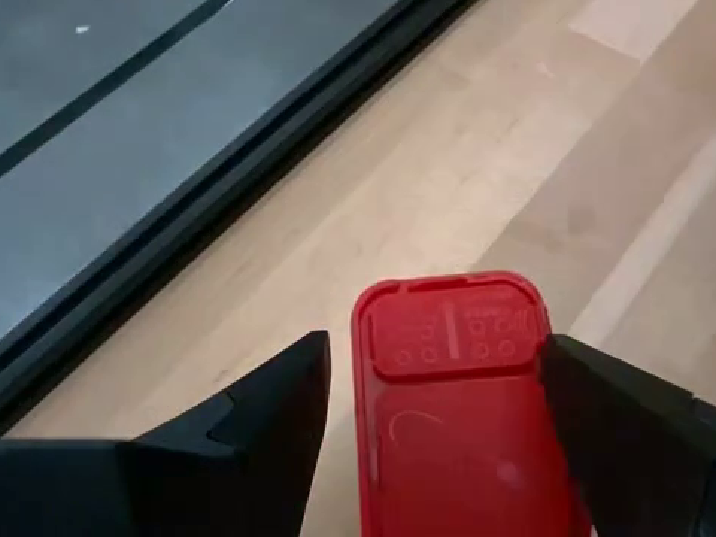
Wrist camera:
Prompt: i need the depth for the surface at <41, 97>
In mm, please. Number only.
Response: 1553

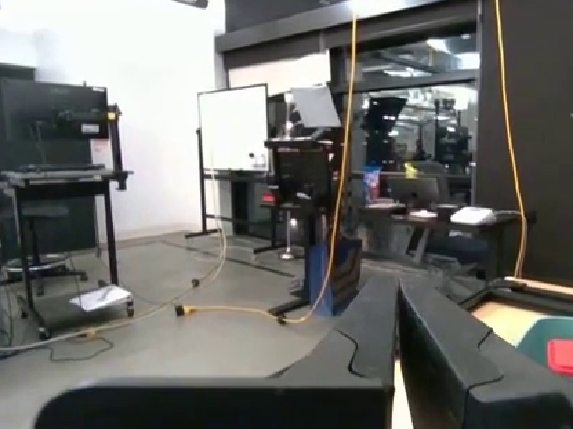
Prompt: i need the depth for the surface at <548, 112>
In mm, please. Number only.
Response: 2577

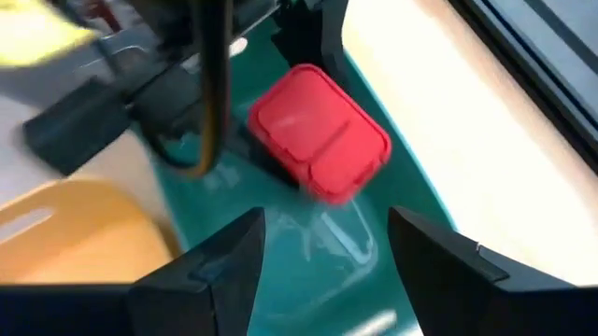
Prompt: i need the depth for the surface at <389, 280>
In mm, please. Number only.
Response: 207

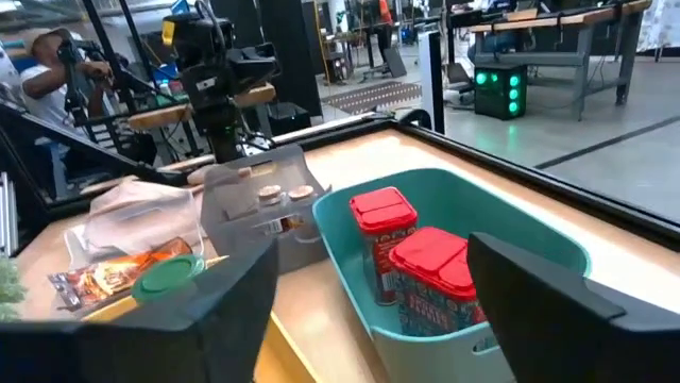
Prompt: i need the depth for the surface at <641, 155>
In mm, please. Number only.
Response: 2242

